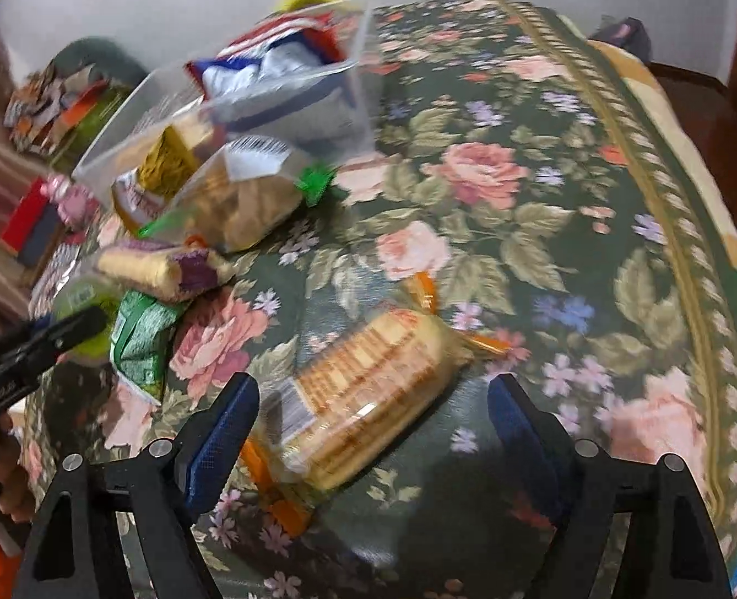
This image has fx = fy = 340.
The distance from the camera to the point at (81, 296) is 15.4 centimeters.
Looking through the camera, the point at (637, 280) is about 11.8 centimeters away.
Comparing the point at (554, 206) and the point at (324, 477), the smaller distance from the camera belongs to the point at (324, 477).
Of the point at (356, 543) and the point at (235, 346), the one farther from the camera is the point at (235, 346).
Looking through the camera, the point at (171, 232) is about 15.6 centimeters away.
The distance from the point at (171, 232) to the point at (81, 296) is 8.0 centimeters.
Measured in 3D, the distance from the point at (235, 346) to the point at (324, 477) is 8.2 centimeters.
Measured point to point, the point at (356, 543) and the point at (554, 206) are 17.1 centimeters apart.
